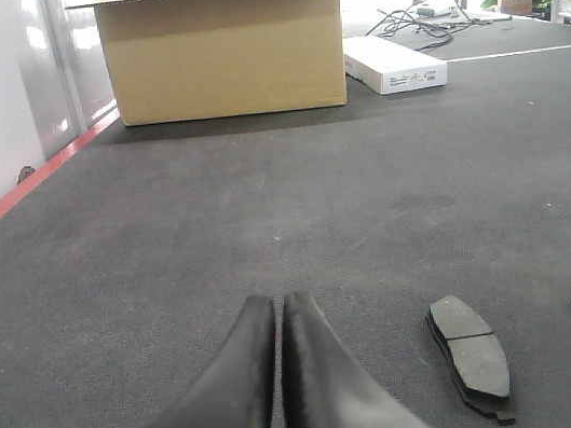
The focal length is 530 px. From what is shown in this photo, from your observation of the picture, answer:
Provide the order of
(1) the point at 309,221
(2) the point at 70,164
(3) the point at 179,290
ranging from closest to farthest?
(3) the point at 179,290, (1) the point at 309,221, (2) the point at 70,164

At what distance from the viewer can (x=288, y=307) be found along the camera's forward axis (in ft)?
0.381

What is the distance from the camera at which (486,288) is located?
438 millimetres

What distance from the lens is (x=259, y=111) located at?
106.7cm

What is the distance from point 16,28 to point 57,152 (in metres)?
0.238

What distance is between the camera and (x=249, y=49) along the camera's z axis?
1013mm

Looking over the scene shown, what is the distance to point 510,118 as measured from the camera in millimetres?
851

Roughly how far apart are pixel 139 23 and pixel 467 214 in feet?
2.411

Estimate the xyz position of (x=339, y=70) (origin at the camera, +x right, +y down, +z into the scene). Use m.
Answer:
(0.105, -0.278, 1.024)

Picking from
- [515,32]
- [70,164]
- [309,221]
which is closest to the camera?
[309,221]

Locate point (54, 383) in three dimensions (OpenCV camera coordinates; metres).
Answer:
(-0.169, 0.124, 0.395)

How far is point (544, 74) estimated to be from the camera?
109.7cm

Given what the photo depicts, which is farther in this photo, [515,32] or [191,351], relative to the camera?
[515,32]

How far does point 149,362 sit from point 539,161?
0.527 meters

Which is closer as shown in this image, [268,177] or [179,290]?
[179,290]

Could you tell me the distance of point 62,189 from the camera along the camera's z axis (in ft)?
2.597

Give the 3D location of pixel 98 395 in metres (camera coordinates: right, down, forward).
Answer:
(-0.131, 0.127, 0.378)

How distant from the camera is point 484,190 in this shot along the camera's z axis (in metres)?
0.608

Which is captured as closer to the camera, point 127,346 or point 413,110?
point 127,346

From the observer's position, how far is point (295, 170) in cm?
74.0

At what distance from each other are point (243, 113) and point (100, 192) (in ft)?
1.315

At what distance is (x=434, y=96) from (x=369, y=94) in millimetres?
141

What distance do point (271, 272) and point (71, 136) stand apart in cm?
80.2
